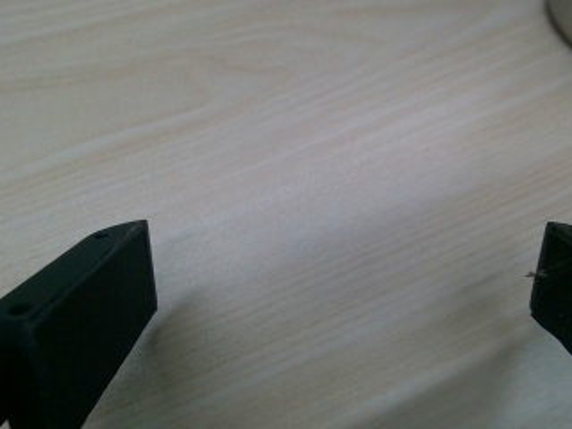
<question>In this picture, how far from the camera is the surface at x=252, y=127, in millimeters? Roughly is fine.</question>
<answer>131</answer>
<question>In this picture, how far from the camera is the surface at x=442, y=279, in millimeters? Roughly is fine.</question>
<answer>103</answer>
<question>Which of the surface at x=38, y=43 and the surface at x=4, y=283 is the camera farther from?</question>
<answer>surface at x=38, y=43</answer>
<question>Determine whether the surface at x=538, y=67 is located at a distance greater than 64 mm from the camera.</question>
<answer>yes</answer>
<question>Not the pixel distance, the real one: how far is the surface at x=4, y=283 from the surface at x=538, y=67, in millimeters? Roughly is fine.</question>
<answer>188</answer>
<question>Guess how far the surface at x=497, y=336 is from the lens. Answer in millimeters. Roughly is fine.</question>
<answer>95</answer>
